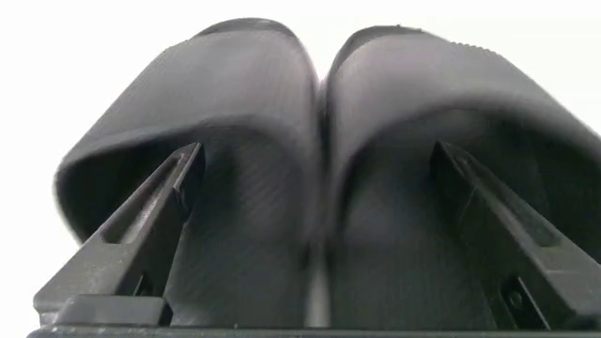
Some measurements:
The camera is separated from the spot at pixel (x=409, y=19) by 9 inches.
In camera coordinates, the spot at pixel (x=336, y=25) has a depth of 9 inches.
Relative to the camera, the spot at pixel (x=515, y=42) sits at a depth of 8 inches.
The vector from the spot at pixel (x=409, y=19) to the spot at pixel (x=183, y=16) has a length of 7 inches.
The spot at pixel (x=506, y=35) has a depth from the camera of 8 inches.
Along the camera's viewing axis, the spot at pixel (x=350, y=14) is 9 inches out.
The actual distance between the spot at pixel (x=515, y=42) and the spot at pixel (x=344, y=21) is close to 5 inches.
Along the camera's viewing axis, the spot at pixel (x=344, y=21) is 9 inches out.
